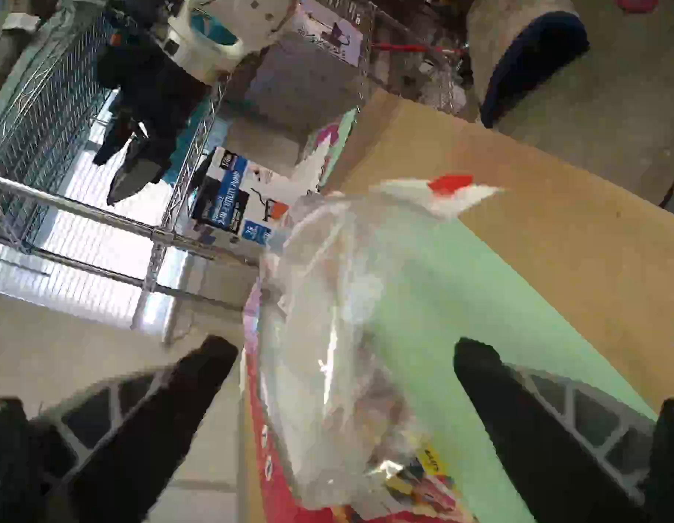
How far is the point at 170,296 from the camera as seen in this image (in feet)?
3.86

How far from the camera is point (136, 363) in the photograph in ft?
3.41

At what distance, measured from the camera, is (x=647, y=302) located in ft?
0.40

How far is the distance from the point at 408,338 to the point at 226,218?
26.66 inches

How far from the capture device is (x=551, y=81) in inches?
46.15

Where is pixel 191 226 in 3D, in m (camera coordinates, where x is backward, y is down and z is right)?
(-0.800, -0.081, -0.330)

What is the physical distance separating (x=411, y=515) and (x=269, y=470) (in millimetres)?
82

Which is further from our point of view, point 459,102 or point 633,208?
point 459,102

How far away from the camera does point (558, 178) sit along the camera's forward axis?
0.18 metres

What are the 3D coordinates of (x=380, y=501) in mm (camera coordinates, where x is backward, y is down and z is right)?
(-149, 107, 19)

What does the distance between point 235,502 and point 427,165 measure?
48.85 inches

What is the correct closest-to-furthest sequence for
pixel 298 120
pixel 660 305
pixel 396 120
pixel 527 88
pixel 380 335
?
1. pixel 660 305
2. pixel 380 335
3. pixel 396 120
4. pixel 527 88
5. pixel 298 120

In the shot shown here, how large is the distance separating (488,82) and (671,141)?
0.70 m

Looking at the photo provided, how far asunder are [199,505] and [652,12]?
212.3 cm

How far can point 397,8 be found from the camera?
5.096 feet

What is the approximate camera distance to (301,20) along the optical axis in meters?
1.17

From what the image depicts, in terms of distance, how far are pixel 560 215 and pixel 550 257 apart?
0.02m

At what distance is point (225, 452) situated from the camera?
110.7cm

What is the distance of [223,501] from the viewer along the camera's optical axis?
1068 mm

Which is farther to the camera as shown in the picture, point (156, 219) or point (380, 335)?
point (156, 219)

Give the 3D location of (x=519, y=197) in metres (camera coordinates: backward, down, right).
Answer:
(-0.197, -0.036, 0.104)

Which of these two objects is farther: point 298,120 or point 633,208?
point 298,120

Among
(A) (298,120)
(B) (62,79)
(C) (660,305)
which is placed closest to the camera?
(C) (660,305)
